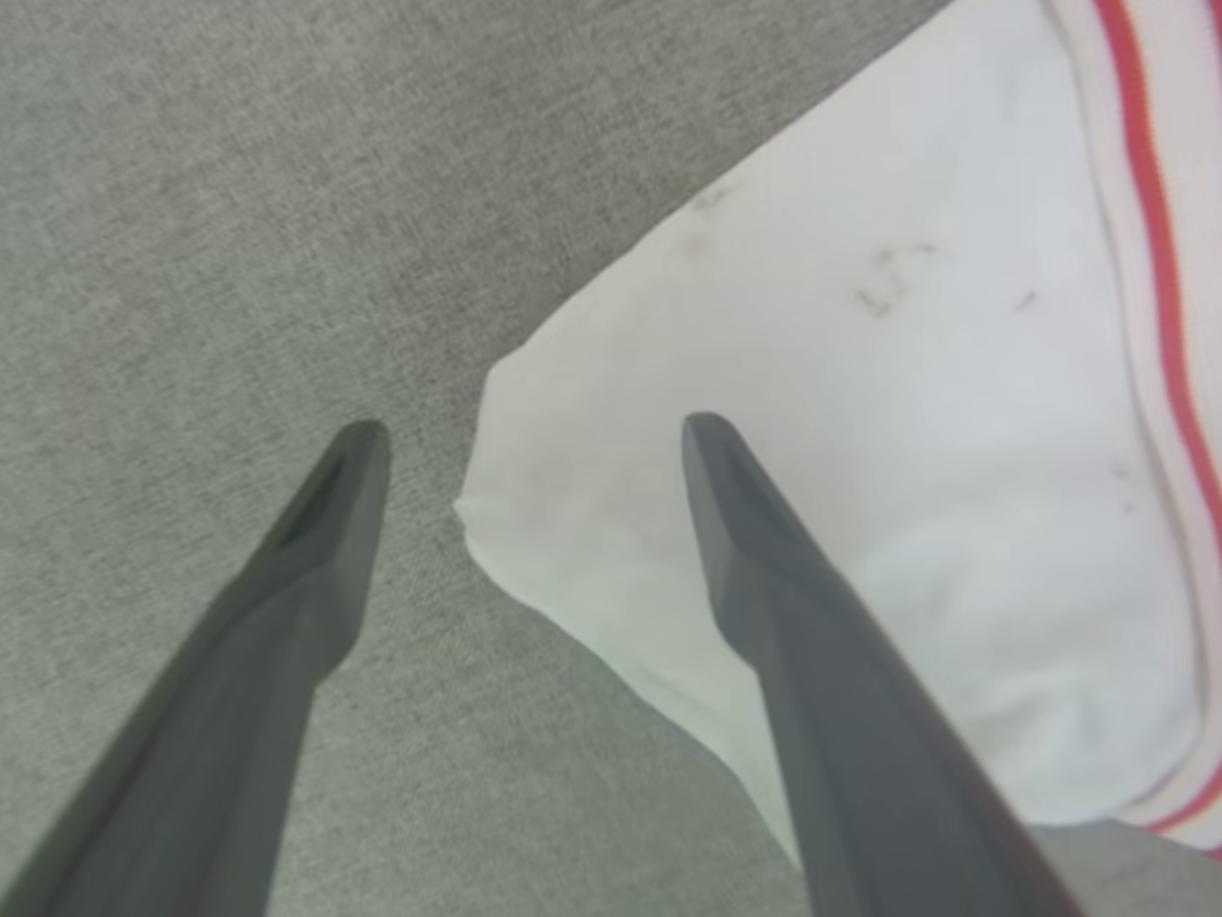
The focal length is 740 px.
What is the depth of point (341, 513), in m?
0.090
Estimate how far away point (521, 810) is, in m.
0.140
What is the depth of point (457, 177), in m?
0.124
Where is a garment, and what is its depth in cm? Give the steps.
Pixel: (867, 304)
Opposite edges: (700, 195), (1148, 787)
Apparent size = √((1148 - 700)² + (787 - 195)²) = 742 px
Physical size ≈ 12.8 cm
Distance = focal length · physical size / apparent size = 740 · 12.8 / 742 = 12.8 cm
